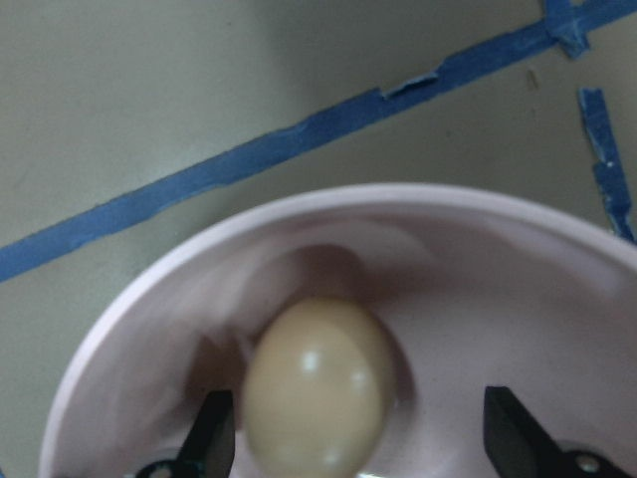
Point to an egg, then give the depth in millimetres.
x=314, y=389, 144 mm
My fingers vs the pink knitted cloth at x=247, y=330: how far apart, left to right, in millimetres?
not found
